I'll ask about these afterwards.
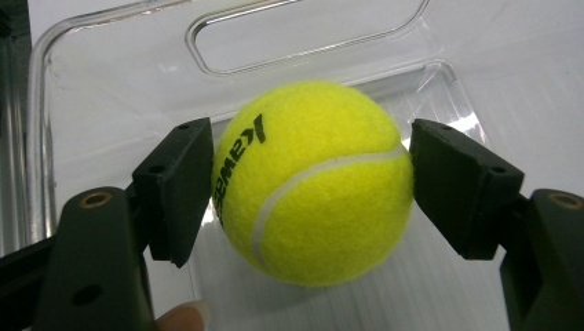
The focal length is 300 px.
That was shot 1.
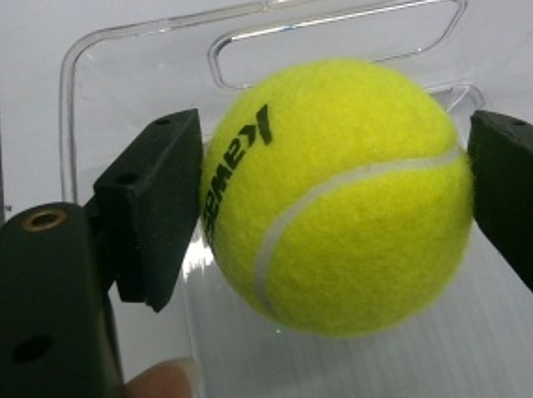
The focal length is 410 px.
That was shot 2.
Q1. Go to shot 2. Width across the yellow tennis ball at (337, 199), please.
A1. About 5.5 cm.

